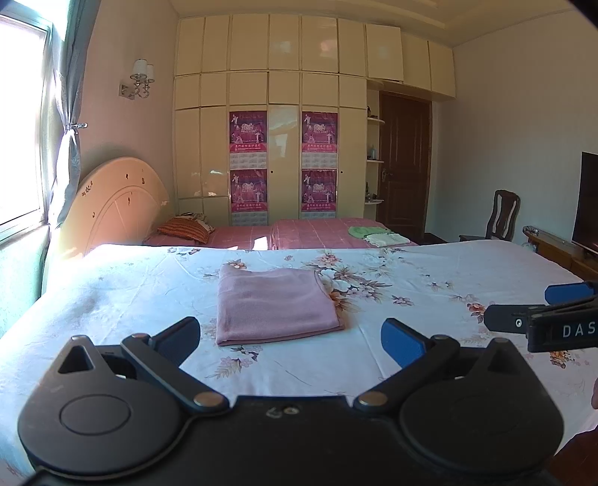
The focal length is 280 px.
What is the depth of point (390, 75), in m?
2.528
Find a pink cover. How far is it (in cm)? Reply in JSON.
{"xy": [299, 234], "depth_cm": 203.8}
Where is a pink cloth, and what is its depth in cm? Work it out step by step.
Location: (275, 305)
Edges: (217, 305), (330, 297)
Apparent span = sqrt((330 - 217)**2 + (305 - 297)**2) = 113 px
Real span ~ 23.4 cm
Depth = focal length * real span / apparent span = 280 * 23.4 / 113 = 58.0 cm
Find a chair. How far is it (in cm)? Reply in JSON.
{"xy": [503, 217], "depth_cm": 226.6}
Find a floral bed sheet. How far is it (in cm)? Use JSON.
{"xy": [411, 284], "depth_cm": 71.1}
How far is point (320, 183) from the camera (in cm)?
292.8
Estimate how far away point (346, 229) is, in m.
2.174
